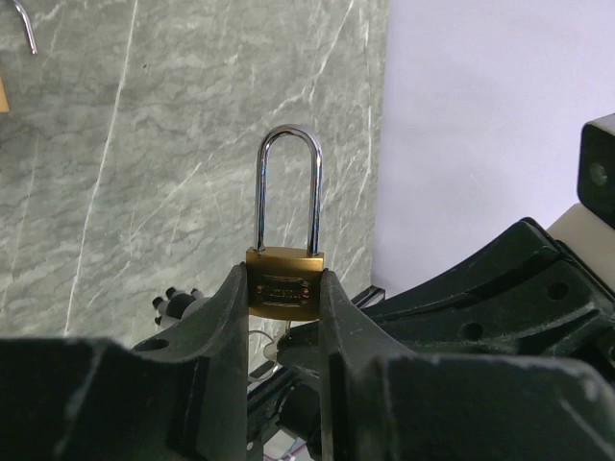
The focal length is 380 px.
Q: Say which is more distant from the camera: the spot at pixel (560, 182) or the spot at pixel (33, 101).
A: the spot at pixel (560, 182)
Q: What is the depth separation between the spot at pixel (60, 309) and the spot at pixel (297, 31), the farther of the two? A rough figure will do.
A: 13 cm
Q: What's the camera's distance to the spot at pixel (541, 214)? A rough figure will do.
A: 53 cm
